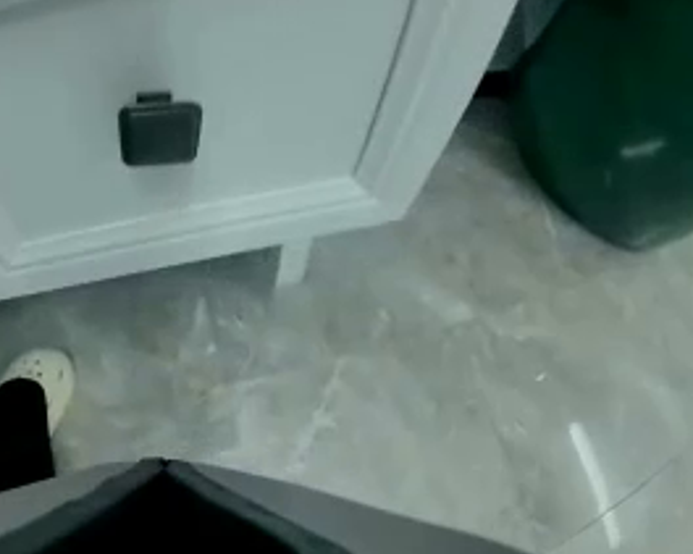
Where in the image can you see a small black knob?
[158, 129]

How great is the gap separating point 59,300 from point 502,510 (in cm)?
81.5

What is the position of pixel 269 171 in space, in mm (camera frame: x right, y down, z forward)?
(-53, -77, 283)

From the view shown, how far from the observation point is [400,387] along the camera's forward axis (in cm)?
64.4

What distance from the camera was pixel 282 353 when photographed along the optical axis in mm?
630

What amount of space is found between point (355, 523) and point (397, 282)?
0.66m

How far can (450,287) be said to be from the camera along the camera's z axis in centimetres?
74.6

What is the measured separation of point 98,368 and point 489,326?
26.18 inches

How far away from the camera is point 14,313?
1.764 ft

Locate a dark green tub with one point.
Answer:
(678, 40)

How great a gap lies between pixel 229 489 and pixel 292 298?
59.1cm

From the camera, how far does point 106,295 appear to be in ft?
1.97

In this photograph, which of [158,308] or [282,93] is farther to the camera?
[158,308]

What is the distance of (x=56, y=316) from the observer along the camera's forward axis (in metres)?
0.56

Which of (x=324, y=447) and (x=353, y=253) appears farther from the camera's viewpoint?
(x=353, y=253)

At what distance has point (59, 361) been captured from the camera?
1.672 feet

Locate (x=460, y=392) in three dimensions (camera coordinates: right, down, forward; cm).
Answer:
(18.6, 17.9, 66.0)

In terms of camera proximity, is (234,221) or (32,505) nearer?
(32,505)

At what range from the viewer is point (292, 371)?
0.62 metres
